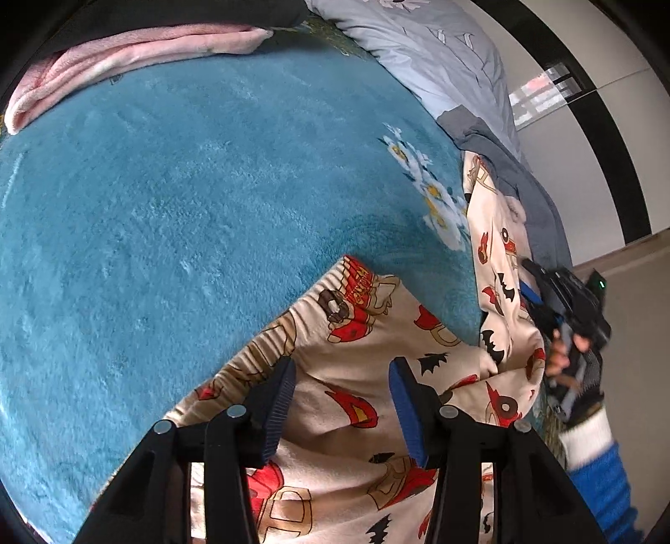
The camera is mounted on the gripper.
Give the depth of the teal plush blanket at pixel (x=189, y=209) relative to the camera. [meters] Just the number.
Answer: 0.124
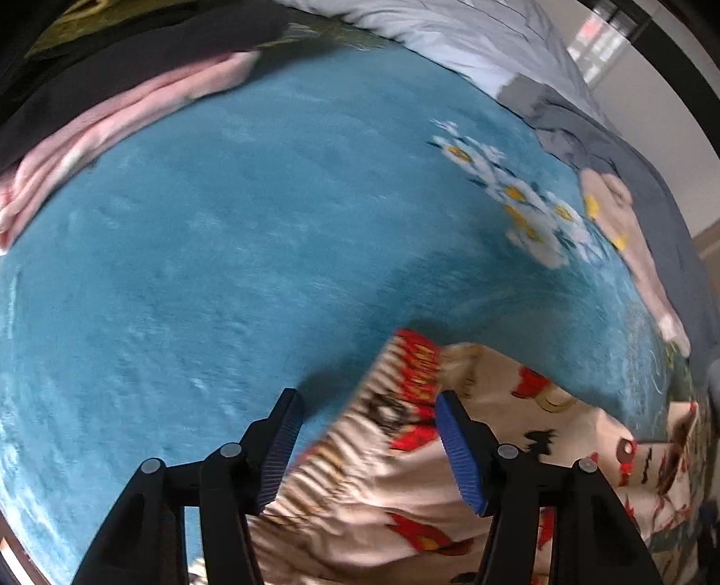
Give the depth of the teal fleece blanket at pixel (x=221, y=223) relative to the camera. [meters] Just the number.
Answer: 0.146
